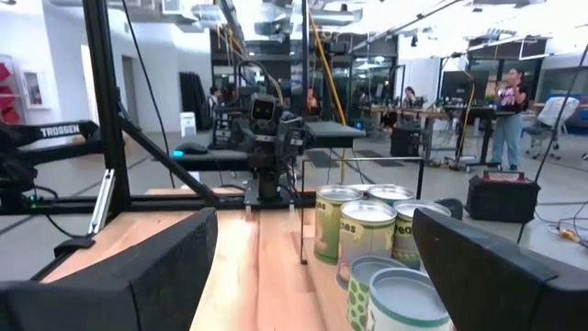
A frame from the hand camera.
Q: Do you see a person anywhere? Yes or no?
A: yes
